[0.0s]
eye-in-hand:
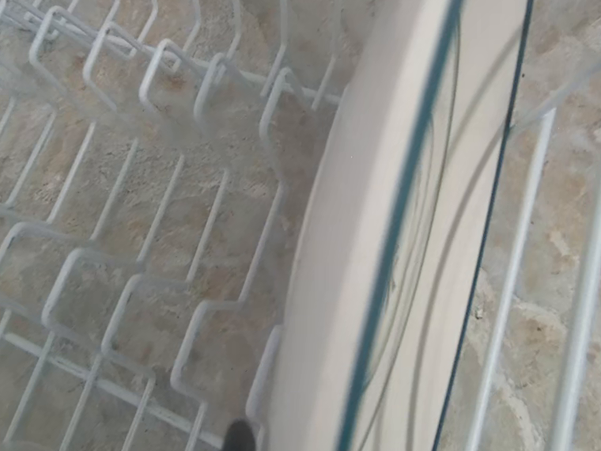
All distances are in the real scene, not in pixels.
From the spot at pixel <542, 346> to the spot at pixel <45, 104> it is 11.0 inches.
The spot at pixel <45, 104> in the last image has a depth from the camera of 11.6 inches.
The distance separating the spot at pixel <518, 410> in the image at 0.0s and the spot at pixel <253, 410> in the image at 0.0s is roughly 4.4 inches.
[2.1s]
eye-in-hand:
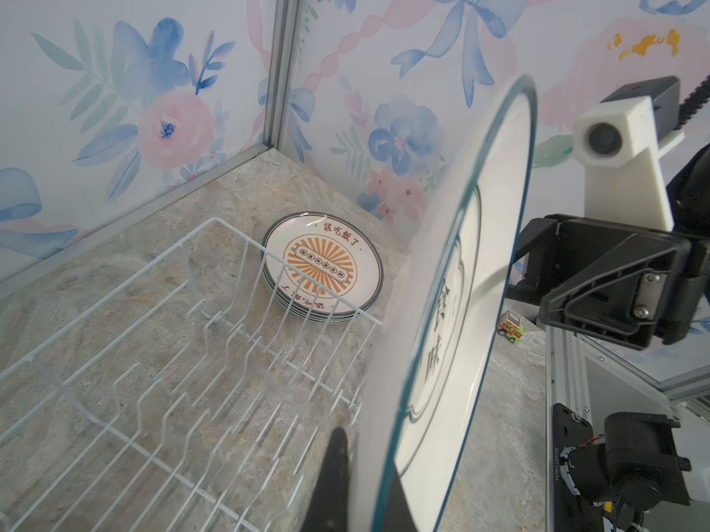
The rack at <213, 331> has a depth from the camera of 15.4 inches.
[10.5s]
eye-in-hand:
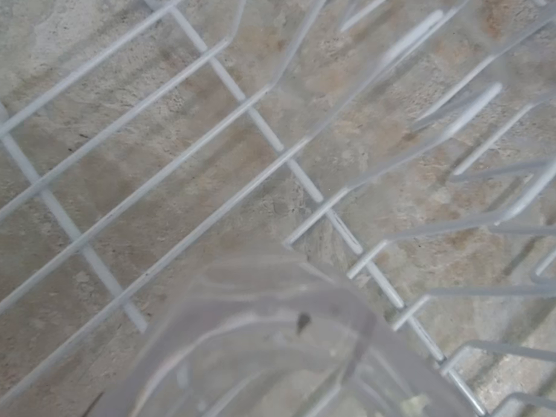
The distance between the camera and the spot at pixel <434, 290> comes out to 7.6 inches.
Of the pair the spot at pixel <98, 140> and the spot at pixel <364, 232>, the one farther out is the spot at pixel <364, 232>.
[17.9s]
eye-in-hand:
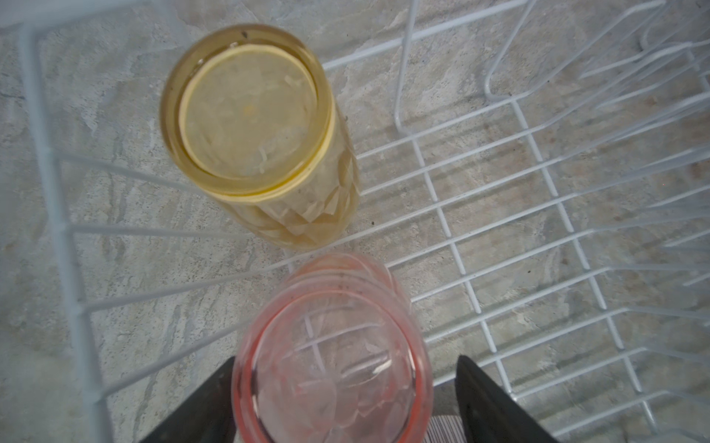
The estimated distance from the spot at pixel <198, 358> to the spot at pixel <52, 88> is 9.8 inches.
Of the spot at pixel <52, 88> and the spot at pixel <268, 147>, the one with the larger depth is the spot at pixel <52, 88>.
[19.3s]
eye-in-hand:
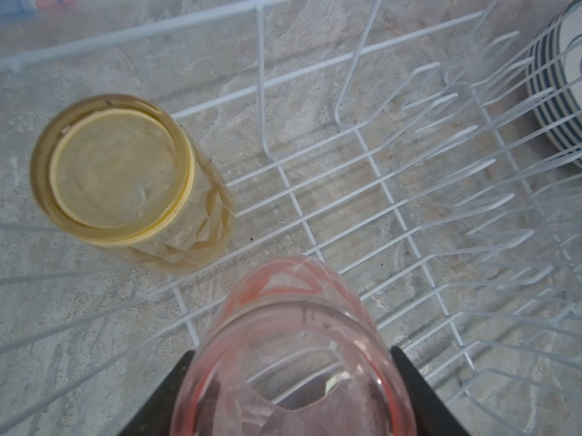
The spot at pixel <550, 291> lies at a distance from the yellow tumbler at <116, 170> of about 15.5 inches.
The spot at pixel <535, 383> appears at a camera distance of 9.2 inches.
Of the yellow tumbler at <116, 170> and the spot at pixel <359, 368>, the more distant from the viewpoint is the yellow tumbler at <116, 170>.
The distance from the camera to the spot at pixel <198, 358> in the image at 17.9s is 7.3 inches.
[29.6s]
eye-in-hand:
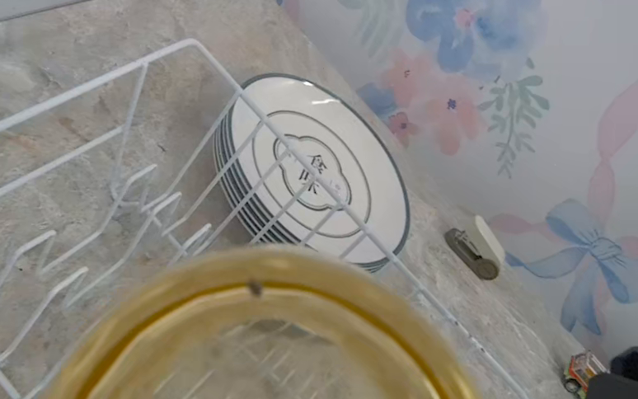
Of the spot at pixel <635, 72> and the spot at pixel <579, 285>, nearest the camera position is the spot at pixel <635, 72>.
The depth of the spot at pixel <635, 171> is 25.6 inches.
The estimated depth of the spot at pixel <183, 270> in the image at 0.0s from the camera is 10.4 inches.
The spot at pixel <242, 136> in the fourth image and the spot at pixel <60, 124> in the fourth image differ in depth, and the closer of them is the spot at pixel <242, 136> in the fourth image.
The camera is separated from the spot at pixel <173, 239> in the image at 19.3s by 4.7 inches.
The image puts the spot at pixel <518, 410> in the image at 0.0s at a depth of 9.3 inches.
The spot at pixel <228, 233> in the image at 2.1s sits 19.4 inches from the camera.
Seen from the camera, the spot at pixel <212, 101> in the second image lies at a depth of 20.5 inches.
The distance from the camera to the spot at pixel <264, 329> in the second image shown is 16.4 inches.
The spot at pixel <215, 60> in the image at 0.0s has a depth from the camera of 11.0 inches.
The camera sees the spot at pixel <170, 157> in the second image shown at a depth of 19.6 inches.
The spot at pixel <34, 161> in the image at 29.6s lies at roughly 15.1 inches from the camera.
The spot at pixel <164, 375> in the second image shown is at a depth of 13.6 inches.
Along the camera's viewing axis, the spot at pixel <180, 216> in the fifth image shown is 4.3 inches out.
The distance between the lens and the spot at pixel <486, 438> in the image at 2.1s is 17.1 inches.
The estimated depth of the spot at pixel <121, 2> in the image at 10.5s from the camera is 7.3 inches.
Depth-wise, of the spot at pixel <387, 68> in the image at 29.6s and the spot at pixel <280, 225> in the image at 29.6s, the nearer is the spot at pixel <280, 225> in the image at 29.6s.
